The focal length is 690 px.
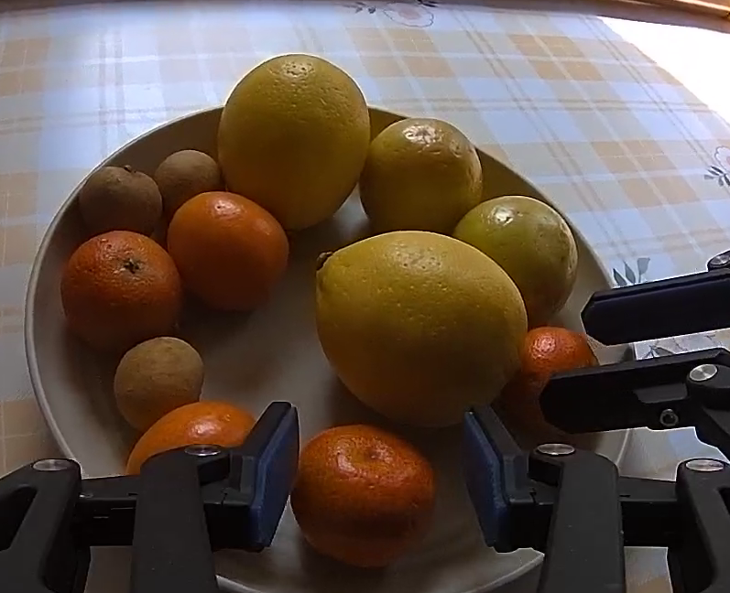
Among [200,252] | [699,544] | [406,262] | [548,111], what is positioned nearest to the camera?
[699,544]

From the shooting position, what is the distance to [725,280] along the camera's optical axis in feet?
0.611

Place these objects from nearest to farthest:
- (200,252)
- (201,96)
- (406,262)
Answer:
(406,262) → (200,252) → (201,96)

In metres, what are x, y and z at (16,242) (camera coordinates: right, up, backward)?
(-0.127, 0.018, -0.226)

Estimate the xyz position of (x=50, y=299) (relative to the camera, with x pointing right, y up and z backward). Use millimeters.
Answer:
(-93, -2, -188)

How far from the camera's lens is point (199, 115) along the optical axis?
0.245 metres

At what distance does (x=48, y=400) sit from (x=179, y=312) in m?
0.050

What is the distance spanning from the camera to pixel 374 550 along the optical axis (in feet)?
0.478

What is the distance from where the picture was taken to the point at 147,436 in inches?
6.09

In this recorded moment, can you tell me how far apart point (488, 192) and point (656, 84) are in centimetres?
21.3

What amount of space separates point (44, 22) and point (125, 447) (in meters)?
0.250

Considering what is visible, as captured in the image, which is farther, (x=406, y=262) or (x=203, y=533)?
(x=406, y=262)

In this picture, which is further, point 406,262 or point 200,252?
point 200,252

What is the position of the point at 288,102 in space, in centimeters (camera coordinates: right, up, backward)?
(-2.5, 6.4, -21.7)

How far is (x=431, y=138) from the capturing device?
0.238 m

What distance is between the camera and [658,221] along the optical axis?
31.0cm

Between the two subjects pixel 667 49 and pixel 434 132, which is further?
pixel 667 49

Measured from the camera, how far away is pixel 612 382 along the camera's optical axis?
17.0cm

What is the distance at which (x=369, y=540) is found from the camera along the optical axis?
0.144 meters

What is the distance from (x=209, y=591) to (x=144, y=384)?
0.115 meters

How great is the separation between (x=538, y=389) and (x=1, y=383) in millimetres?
164

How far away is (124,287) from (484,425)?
10.8 centimetres

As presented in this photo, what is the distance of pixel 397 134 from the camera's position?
0.238m
